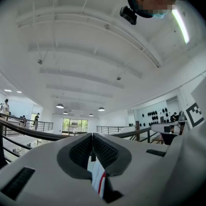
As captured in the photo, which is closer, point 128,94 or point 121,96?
point 128,94

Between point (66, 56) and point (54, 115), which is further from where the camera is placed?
point (54, 115)

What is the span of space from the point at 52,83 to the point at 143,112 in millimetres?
8079

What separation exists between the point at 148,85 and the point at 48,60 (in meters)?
5.796

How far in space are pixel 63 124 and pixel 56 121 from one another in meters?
1.028

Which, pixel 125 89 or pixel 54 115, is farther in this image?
pixel 54 115

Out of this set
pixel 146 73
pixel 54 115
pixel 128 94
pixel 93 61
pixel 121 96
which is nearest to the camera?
pixel 93 61

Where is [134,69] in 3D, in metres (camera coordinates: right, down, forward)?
(1.865, -1.914, 3.123)

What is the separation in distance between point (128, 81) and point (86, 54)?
3391 mm

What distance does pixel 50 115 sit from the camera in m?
5.556

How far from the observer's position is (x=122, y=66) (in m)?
2.896

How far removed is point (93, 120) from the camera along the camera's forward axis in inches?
357.37

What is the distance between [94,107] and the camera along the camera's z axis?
26.032ft

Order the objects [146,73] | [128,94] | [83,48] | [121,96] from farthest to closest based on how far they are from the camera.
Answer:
[121,96], [128,94], [146,73], [83,48]

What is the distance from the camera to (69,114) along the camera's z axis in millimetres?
7279

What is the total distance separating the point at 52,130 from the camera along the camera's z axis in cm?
587.9

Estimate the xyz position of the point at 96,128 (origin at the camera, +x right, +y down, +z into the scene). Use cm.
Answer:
(-101.6, 386.9, 887.3)

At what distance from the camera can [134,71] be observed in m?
3.269

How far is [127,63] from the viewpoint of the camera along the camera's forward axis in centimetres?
277.6

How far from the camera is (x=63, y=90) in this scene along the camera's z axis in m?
4.448

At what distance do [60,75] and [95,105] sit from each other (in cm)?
519.7

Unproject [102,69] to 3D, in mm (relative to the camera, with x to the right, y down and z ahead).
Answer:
(4, -1919, 3178)

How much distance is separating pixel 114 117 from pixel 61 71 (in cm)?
619.1
